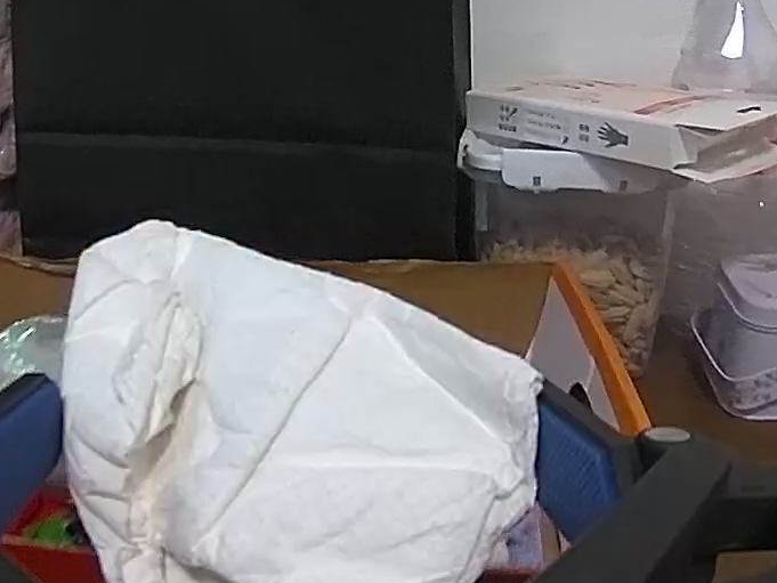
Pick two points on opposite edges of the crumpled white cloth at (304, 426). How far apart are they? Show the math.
Physical size ≈ 7.2 cm
Endpoints: (64, 416), (537, 437)
Size in pixels = √((537 - 64)² + (437 - 416)²) = 473 px
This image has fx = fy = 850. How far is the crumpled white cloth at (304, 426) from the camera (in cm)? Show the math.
Depth = focal length · physical size / size in pixels = 850 · 7.2 / 473 = 12.9 cm
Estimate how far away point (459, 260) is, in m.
0.418
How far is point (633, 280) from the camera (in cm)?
40.5
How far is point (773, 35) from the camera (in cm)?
42.2
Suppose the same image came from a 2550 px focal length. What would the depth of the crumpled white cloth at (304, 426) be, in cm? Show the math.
Depth = focal length · physical size / size in pixels = 2550 · 7.2 / 473 = 38.8 cm
